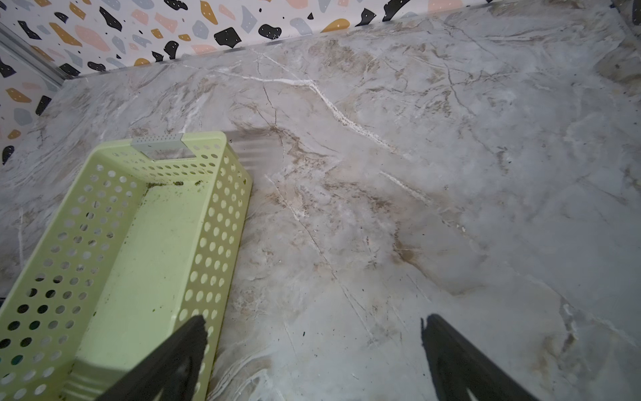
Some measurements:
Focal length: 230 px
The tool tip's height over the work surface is fifteen centimetres.
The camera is twenty-five centimetres above the work surface.
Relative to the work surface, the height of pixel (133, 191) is two centimetres.
